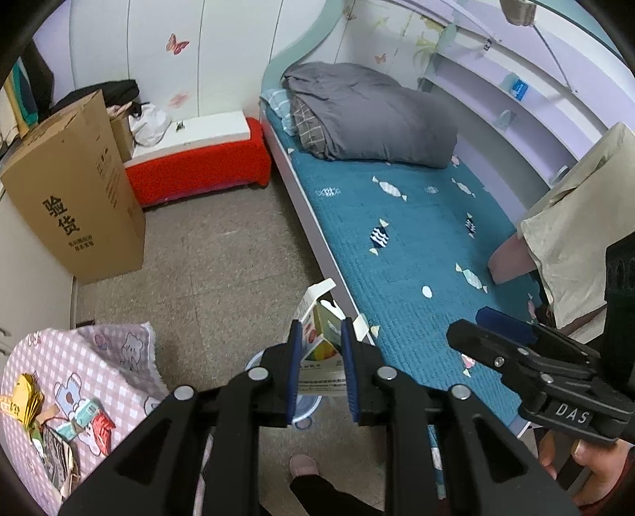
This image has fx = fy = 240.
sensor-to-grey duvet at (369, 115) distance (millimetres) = 866
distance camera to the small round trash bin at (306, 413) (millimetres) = 631
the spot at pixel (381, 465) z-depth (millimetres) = 760
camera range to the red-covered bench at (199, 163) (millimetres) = 1045
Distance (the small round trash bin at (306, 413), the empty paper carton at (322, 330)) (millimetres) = 652
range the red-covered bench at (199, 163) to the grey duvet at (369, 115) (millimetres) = 842
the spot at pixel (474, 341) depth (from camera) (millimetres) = 106
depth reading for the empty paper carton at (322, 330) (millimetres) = 124
